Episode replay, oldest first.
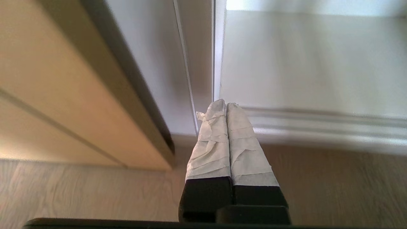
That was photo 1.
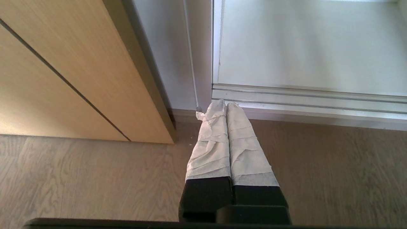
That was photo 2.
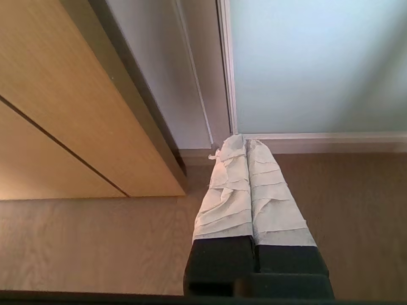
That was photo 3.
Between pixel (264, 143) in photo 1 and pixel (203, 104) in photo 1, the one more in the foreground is pixel (203, 104) in photo 1.
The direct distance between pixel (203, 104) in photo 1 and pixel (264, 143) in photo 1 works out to 33 cm.
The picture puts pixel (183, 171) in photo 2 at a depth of 67 cm.
